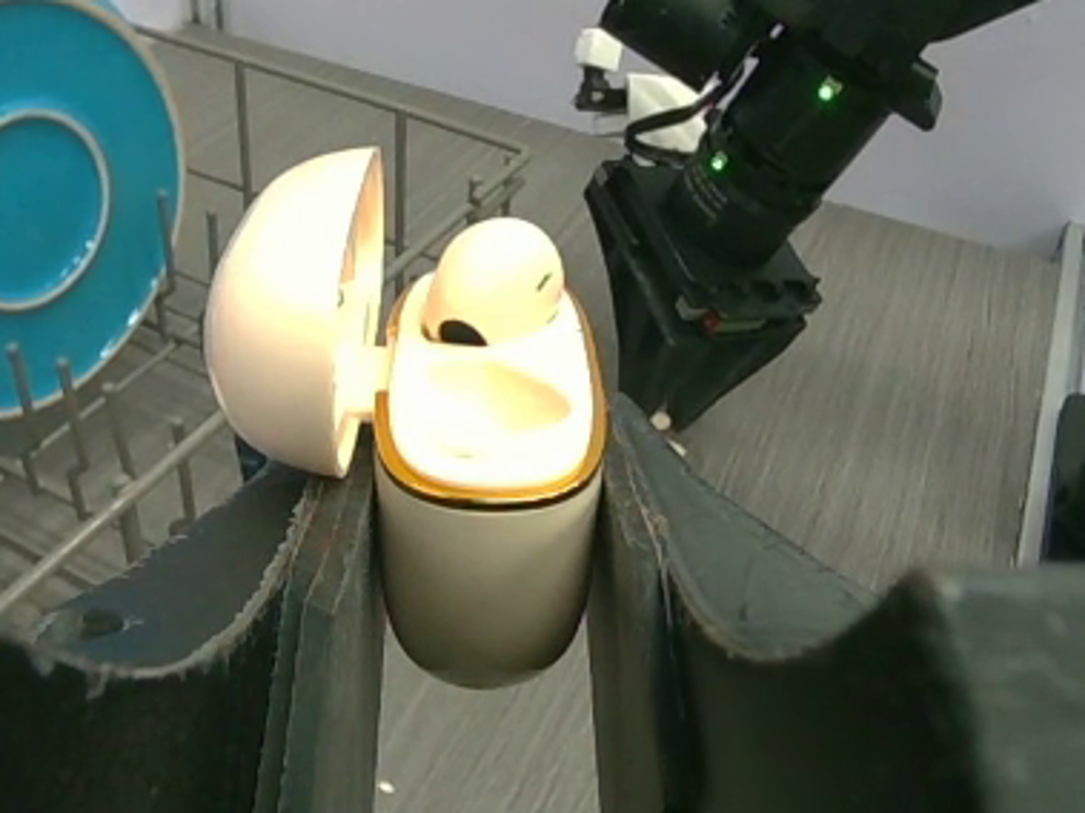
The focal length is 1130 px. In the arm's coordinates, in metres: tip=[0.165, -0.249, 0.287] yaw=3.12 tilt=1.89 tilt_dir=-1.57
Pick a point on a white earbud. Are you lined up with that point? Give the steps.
White earbud: at (499, 281)
Going straight down, the gripper lands at: (487, 413)
Error right in the image ≈ 0.000 m
Error up in the image ≈ -0.012 m (measured parallel to the ground, though from here the point appears above the landing spot)
Image right, in the arm's axes = (cos(yaw), sin(yaw)) = (cos(3.12), sin(3.12)) = (-1.000, 0.022)
Image up, in the arm's axes = (-sin(yaw), cos(yaw)) = (-0.022, -1.000)
Move = error right × image right + error up × image up = 0.000 × (-1.000, 0.022) + (-0.012) × (-0.022, -1.000) = (0.000, 0.012) m
Goal = tip + move = (0.165, -0.249) + (0.000, 0.012) = (0.165, -0.237) m
Length of the move = √(0.000² + 0.012²) = 0.012 m
Lined up (within 0.02 m)? 0.012 < 0.02, so yes
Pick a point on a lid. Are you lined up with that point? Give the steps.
Lid: at (296, 284)
Going straight down, the gripper lands at: (487, 413)
Error right in the image ≈ -0.018 m
Error up in the image ≈ -0.035 m (measured parallel to the ground, though from here the point appears above the landing spot)
Image right, in the arm's axes = (cos(yaw), sin(yaw)) = (cos(3.12), sin(3.12)) = (-1.000, 0.022)
Image up, in the arm's axes = (-sin(yaw), cos(yaw)) = (-0.022, -1.000)
Move = error right × image right + error up × image up = -0.018 × (-1.000, 0.022) + (-0.035) × (-0.022, -1.000) = (0.019, 0.035) m
Goal = tip + move = (0.165, -0.249) + (0.019, 0.035) = (0.184, -0.214) m
Length of the move = √(0.019² + 0.035²) = 0.040 m
Lined up (within 0.02 m)? 0.040 ≥ 0.02, so no
